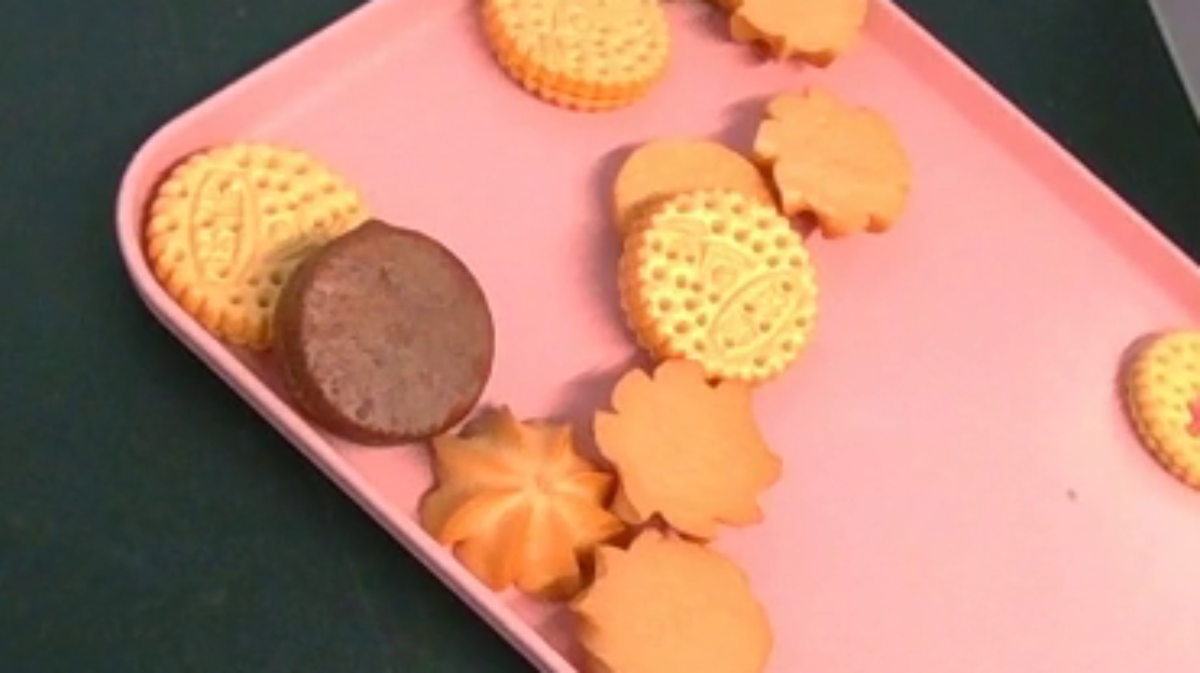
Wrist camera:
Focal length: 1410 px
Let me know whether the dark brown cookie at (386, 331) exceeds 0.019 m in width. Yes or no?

Yes

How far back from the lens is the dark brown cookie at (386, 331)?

Around 0.277 m

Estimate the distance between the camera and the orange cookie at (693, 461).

Around 0.299 m

